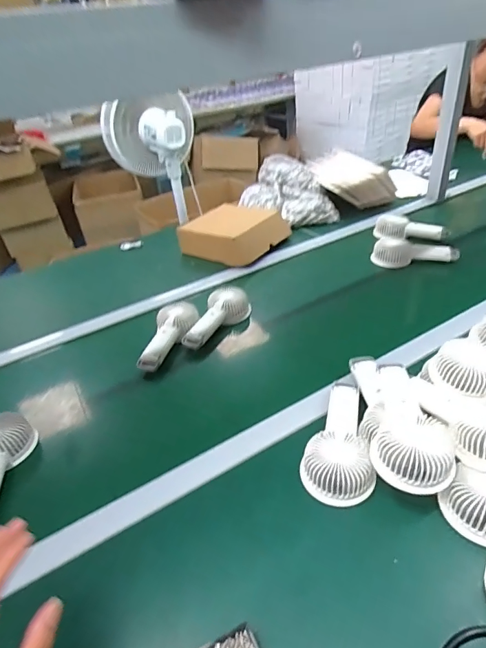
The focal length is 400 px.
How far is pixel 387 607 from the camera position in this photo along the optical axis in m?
0.38

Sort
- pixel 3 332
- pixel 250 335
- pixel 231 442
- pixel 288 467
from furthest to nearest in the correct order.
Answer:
pixel 3 332 → pixel 250 335 → pixel 231 442 → pixel 288 467

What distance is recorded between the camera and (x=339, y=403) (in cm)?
56.7

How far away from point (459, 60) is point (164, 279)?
0.90 metres

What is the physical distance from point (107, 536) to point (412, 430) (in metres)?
0.37

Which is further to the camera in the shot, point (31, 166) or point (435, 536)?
point (31, 166)

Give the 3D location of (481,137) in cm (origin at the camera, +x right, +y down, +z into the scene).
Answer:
(80.0, -62.5, 134.9)

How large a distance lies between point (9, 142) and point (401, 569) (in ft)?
9.33

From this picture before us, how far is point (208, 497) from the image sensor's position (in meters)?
0.48

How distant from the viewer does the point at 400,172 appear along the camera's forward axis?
1.38 meters

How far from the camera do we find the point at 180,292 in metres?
0.87

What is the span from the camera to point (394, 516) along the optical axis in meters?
0.45

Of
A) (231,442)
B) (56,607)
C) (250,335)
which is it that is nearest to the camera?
(56,607)

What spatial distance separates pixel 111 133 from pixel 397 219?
1.01 m

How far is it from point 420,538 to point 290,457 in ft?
0.55

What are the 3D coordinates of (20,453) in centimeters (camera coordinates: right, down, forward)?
(-31.3, 18.3, 56.7)

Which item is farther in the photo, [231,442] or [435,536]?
[231,442]

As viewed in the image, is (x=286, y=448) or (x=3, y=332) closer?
(x=286, y=448)

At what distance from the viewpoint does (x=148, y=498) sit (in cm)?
49.5

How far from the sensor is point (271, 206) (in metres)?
1.15

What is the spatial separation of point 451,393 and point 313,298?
1.349ft

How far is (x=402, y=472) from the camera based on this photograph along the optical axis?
43.6 centimetres

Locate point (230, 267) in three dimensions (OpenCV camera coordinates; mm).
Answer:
(-31, -137, 971)
